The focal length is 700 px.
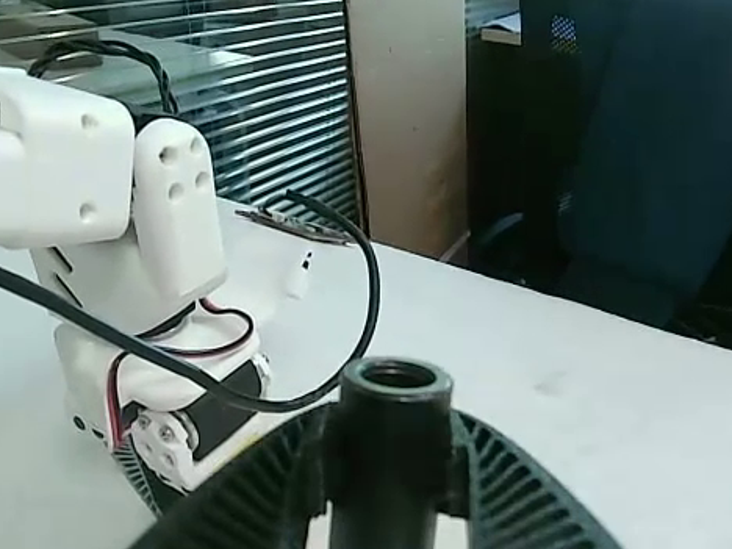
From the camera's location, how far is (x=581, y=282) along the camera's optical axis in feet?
2.24

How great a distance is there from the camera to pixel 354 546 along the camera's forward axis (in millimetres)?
129

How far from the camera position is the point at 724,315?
712mm

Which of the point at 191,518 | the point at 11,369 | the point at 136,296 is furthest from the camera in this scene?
the point at 11,369

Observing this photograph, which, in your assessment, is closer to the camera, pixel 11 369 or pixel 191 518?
pixel 191 518

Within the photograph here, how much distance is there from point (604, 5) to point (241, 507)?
610mm

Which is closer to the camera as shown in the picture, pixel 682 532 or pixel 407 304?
pixel 682 532

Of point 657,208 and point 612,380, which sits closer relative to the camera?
point 612,380

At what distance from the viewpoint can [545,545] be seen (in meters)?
0.09

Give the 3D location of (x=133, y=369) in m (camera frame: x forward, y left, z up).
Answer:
(0.273, 0.088, -0.036)

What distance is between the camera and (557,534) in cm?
9.5

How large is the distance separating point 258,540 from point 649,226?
596mm

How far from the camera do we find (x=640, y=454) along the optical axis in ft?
1.25

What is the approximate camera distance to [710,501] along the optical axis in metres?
0.35

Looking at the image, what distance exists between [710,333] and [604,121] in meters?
0.27

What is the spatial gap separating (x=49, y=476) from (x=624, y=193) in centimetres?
50.2

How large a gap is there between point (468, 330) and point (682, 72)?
11.10 inches

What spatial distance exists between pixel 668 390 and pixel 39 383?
0.38m

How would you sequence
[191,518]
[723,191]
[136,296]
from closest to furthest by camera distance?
1. [191,518]
2. [136,296]
3. [723,191]

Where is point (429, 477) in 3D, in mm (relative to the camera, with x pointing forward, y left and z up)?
(125, -11, -37)

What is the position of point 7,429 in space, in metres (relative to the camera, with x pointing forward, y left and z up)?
(0.384, 0.189, -0.082)

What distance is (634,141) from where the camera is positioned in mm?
603

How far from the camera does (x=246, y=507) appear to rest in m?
0.10
